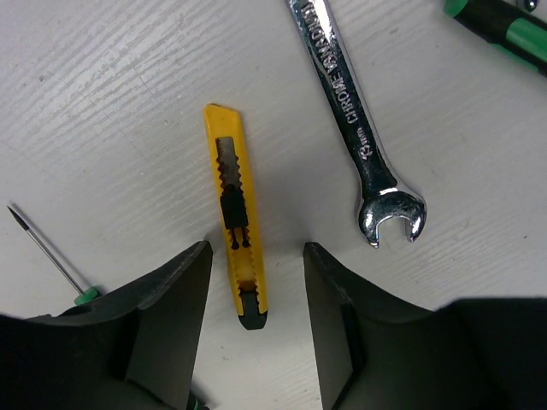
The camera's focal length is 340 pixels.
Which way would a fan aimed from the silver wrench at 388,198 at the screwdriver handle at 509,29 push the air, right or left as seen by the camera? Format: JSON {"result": "right"}
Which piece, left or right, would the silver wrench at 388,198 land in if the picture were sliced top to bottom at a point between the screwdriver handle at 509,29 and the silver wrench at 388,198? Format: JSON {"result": "left"}
